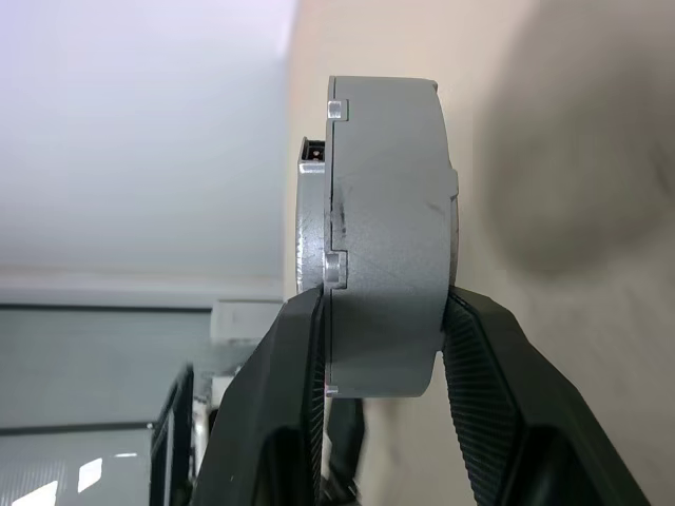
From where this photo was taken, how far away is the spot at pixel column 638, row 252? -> I'd say 10.9cm.
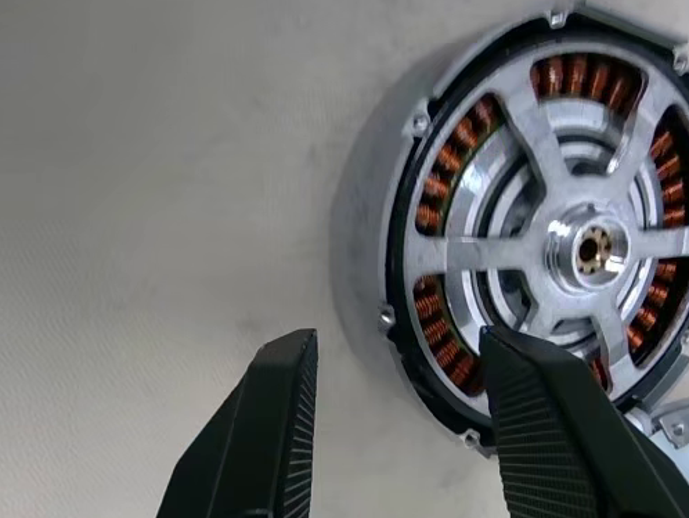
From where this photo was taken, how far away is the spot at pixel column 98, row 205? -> I'd say 10.1cm.
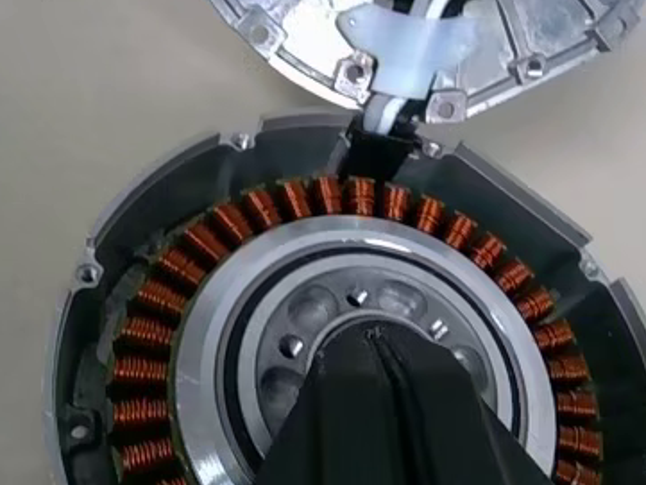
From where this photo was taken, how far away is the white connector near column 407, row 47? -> I'd say 11.7cm.
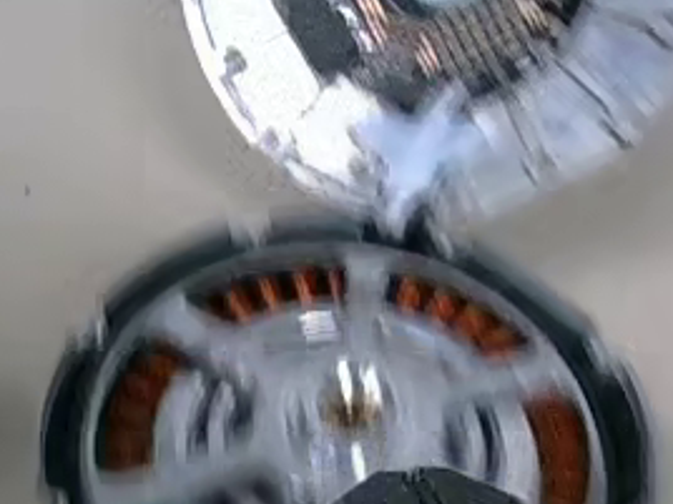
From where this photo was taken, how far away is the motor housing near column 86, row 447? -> I'd say 14.4cm.
